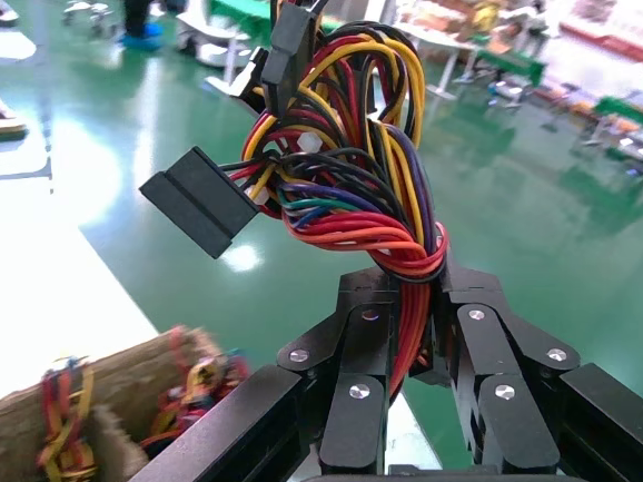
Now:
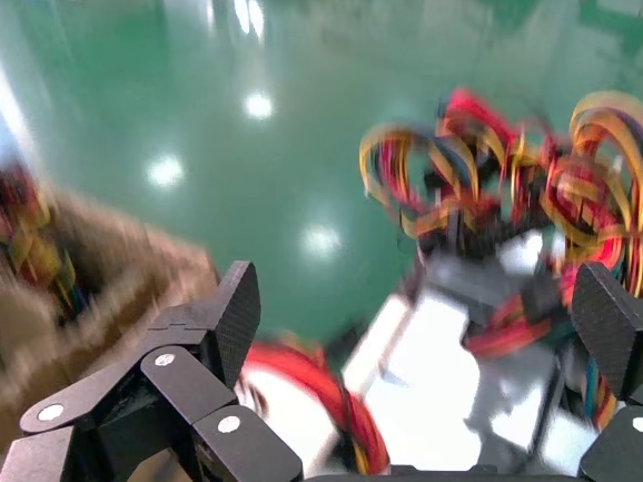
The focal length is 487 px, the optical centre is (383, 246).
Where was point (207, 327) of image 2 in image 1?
on the gripper
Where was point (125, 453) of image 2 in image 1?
on the gripper
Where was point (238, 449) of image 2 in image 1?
on the gripper
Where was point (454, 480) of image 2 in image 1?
on the gripper
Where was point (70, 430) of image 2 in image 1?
on the gripper
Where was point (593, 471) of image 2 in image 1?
on the gripper
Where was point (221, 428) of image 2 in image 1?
on the gripper
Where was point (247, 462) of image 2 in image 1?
on the gripper
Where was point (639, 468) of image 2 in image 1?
on the gripper
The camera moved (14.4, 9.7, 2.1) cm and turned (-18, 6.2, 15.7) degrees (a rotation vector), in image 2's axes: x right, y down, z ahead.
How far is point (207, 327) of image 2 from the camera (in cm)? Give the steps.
In image 1: it moves with the camera, so can't triangulate
Depth by eye ~ 11.0 cm
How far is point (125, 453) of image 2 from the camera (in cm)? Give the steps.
In image 1: it moves with the camera, so can't triangulate
Depth by eye ~ 9.2 cm
